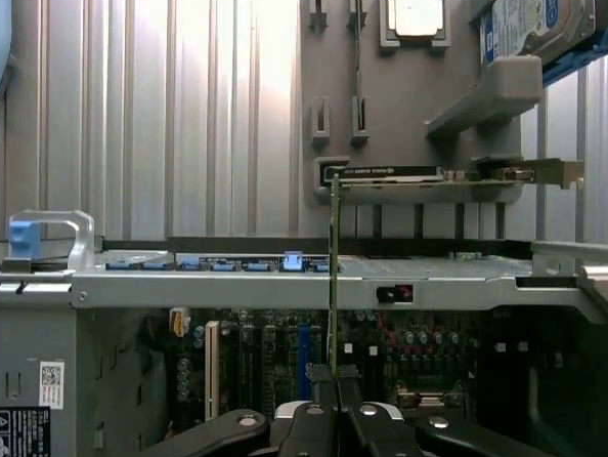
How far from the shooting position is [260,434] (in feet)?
0.286

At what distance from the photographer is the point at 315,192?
1.231 ft

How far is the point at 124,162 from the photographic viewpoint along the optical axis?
38.4cm

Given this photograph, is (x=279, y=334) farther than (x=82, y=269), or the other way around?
(x=279, y=334)

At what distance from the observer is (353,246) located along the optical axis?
0.374 meters

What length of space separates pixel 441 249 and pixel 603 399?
161mm

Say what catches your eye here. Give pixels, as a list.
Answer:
- ram [334, 273]

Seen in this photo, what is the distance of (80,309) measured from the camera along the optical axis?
0.224m

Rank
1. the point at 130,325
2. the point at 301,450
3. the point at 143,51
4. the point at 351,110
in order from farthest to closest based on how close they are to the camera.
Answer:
1. the point at 143,51
2. the point at 351,110
3. the point at 130,325
4. the point at 301,450

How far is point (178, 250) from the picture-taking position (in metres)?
0.367

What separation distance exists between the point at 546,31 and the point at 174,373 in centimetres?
39.9

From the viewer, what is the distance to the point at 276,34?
0.383 m

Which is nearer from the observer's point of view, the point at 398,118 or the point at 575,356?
the point at 575,356

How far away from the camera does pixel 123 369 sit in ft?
0.921

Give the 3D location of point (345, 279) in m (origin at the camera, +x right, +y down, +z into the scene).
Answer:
(0.022, 0.027, 0.216)

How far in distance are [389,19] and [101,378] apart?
1.204 ft

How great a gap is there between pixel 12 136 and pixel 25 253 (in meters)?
0.223

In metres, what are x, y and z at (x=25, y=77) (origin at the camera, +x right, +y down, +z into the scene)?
(-0.264, -0.143, 0.382)
